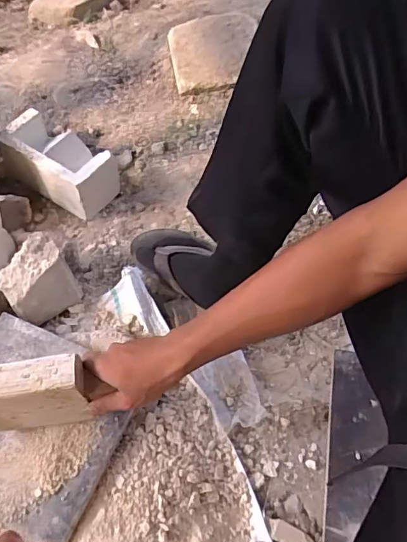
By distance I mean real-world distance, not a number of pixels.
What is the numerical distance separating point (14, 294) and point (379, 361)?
20.95 inches

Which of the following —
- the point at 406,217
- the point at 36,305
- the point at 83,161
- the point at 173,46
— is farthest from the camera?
the point at 173,46

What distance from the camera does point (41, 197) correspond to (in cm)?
91.1

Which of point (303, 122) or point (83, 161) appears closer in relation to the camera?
point (303, 122)

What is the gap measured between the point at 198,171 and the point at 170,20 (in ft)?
1.60

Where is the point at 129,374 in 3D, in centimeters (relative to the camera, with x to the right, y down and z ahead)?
(-8.6, 12.0, 53.7)

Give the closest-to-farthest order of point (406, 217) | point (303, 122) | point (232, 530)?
point (406, 217)
point (303, 122)
point (232, 530)

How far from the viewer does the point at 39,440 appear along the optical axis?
609mm

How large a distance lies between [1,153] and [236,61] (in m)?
0.52

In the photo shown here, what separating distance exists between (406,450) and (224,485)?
0.34 meters

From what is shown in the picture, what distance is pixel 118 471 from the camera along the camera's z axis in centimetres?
60.9

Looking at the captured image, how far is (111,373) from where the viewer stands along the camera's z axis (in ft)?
1.79

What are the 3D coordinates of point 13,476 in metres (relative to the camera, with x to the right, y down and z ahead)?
(-0.244, 0.264, 0.590)

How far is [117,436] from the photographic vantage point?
61.4 cm

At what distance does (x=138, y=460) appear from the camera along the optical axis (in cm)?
61.6

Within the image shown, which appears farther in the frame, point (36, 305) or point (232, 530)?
point (36, 305)

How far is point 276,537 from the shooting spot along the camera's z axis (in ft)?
1.98

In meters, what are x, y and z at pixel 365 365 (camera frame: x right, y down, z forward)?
(0.189, 0.110, 0.540)

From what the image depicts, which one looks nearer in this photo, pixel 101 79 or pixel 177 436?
pixel 177 436

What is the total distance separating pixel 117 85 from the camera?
3.495ft

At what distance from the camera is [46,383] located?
0.53 meters

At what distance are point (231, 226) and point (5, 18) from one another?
4.589 ft

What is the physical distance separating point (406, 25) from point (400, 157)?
105 millimetres
